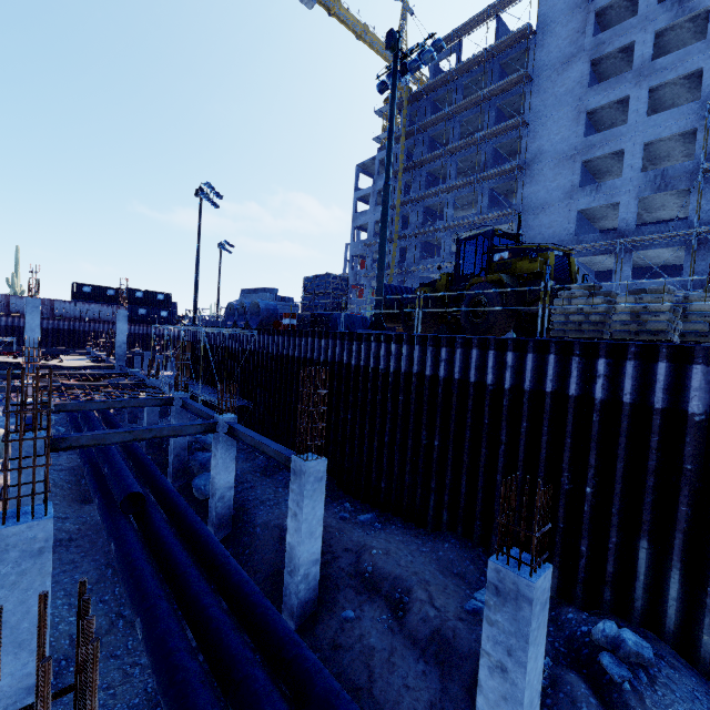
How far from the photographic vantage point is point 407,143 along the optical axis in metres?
43.0

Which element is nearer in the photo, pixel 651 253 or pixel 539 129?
pixel 651 253

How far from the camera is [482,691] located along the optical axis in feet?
16.0

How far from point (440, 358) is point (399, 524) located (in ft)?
18.0

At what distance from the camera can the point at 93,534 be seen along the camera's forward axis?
41.7 feet

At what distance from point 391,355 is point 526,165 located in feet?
98.9

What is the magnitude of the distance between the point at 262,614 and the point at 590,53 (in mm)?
42411

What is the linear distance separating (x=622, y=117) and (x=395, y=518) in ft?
125

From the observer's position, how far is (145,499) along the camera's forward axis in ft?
38.3

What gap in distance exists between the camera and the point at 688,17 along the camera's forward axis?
81.1 ft

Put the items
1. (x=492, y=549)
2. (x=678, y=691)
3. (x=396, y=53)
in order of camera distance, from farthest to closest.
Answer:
(x=396, y=53) > (x=492, y=549) > (x=678, y=691)

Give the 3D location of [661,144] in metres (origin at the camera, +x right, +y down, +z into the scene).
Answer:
(23.42, -16.05, 27.11)

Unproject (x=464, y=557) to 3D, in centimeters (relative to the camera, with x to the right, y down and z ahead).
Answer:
(287, 532, 934)

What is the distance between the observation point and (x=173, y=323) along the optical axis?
54.0m

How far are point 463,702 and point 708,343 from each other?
851 centimetres

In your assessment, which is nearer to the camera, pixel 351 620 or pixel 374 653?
pixel 374 653

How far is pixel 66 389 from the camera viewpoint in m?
17.1

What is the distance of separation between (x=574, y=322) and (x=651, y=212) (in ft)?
100

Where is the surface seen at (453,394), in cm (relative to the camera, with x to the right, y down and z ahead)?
(287, 115, 1038)

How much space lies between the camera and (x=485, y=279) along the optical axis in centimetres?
1224

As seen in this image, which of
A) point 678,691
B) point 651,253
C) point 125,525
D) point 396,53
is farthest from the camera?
point 651,253

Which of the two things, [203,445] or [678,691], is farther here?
[203,445]

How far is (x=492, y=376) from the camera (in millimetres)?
9531
